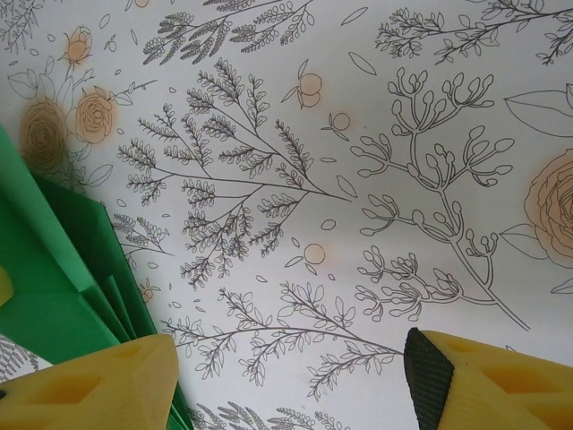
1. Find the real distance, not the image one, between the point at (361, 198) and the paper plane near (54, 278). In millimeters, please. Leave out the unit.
146
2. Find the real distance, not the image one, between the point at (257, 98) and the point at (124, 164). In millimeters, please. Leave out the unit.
81
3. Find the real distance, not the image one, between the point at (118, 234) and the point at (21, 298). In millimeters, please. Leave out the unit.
51
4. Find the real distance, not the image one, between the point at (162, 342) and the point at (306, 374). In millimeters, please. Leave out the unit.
88
